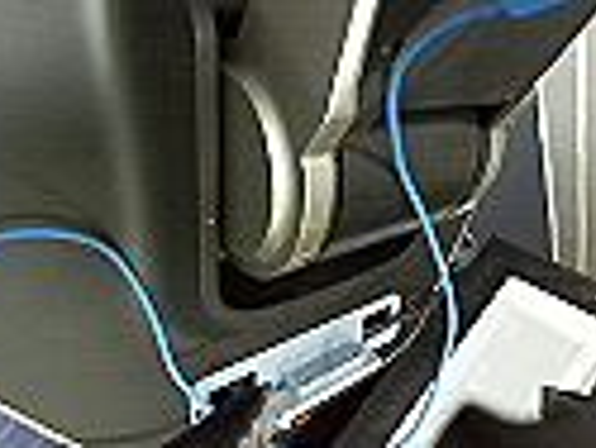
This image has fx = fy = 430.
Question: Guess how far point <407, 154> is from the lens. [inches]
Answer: 8.8in.

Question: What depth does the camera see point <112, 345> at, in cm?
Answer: 25.7cm.

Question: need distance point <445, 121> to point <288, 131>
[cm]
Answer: 10.2cm.

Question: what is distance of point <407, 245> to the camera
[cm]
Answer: 36.5cm.

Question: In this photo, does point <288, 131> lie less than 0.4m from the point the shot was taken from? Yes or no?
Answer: Yes.

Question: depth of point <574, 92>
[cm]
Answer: 104.7cm.

